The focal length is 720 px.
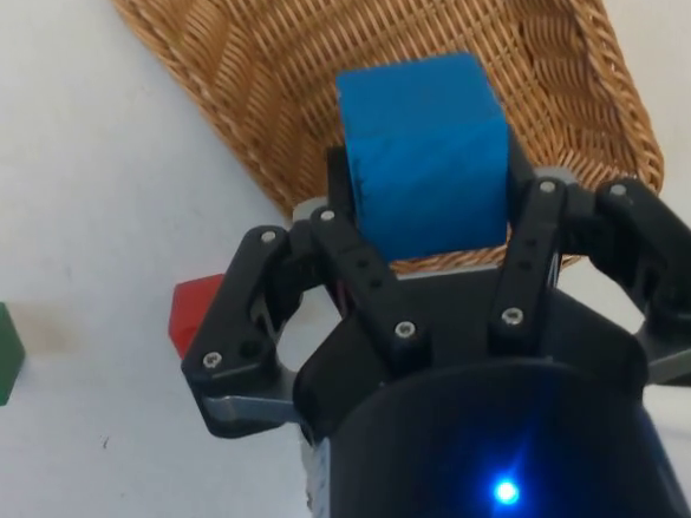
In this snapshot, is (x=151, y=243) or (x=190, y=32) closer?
(x=190, y=32)

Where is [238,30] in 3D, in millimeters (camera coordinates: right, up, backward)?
(-56, 120, -379)

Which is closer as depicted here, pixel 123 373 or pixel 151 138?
pixel 151 138

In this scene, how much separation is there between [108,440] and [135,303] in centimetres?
14.8

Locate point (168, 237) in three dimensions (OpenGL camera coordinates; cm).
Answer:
(-11.6, 1.4, -47.1)

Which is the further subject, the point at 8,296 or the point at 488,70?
the point at 8,296

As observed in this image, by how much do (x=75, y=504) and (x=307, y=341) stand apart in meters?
0.27

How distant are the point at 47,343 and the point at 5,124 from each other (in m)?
0.17

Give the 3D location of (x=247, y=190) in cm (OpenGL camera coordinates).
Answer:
(-6.2, 4.3, -45.5)

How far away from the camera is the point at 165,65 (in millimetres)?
338

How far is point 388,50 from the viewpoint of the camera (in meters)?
0.40

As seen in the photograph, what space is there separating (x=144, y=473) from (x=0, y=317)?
201 mm

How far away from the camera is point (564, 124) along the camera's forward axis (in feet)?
1.43

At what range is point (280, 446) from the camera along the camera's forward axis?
605 millimetres

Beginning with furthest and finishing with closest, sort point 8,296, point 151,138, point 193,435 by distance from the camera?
point 193,435 > point 8,296 > point 151,138

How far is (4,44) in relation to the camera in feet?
1.27

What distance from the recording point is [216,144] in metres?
0.43

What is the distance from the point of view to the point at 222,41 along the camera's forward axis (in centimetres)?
36.6

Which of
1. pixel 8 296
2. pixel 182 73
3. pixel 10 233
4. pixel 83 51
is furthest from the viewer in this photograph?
pixel 8 296

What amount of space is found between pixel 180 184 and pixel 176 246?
0.05 meters

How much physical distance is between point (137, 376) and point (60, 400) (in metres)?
0.06

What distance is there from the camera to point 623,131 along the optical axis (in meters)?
0.39

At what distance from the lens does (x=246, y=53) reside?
0.38 metres
